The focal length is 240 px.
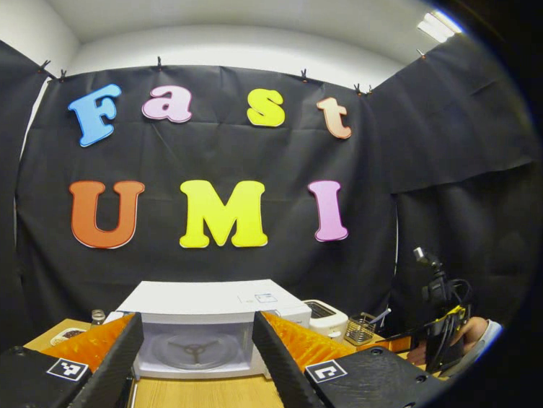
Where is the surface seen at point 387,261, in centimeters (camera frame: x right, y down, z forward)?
(59.7, 29.7, 101.4)

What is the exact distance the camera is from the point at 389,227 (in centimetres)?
104.7

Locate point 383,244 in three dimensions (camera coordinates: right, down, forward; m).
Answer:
(0.564, 0.206, 1.021)

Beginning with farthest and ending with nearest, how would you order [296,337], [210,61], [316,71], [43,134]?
[316,71], [210,61], [43,134], [296,337]

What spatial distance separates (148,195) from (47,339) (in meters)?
0.689

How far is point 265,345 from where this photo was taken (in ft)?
0.366

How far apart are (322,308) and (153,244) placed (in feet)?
2.021

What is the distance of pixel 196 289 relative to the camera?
53.1 centimetres

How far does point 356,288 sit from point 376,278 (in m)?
0.130

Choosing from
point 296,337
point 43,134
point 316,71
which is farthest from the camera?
point 316,71

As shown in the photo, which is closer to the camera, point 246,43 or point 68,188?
point 68,188

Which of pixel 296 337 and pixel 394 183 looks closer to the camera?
pixel 296 337

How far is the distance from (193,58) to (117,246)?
111.9 centimetres

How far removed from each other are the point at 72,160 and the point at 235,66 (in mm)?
964

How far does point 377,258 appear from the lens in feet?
3.276

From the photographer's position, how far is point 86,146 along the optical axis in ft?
2.214

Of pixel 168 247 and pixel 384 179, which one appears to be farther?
pixel 384 179

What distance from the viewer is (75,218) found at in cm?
60.5

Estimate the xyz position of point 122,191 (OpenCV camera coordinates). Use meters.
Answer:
(-0.535, -0.061, 0.713)

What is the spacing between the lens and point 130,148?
2.497ft

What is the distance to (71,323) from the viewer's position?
0.459 m

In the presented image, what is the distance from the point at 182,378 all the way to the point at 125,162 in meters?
0.847

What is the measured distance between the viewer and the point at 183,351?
1.472ft
